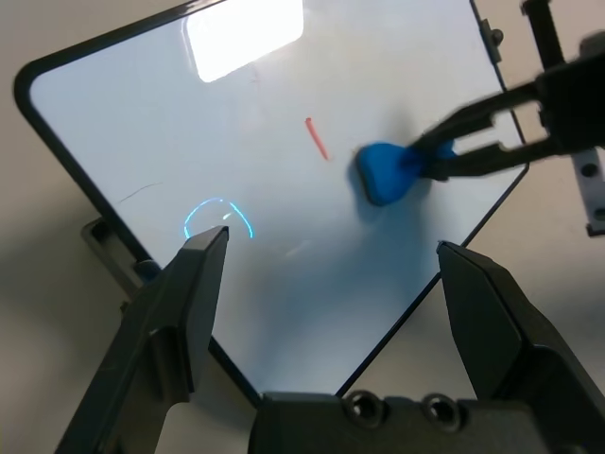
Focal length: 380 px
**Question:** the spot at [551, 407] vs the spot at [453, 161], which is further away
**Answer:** spot at [453, 161]

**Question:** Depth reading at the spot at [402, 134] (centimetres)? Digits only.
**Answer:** 25.1

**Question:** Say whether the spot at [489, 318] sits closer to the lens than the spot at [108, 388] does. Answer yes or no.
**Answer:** No

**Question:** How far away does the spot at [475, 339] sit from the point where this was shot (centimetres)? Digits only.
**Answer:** 9.7

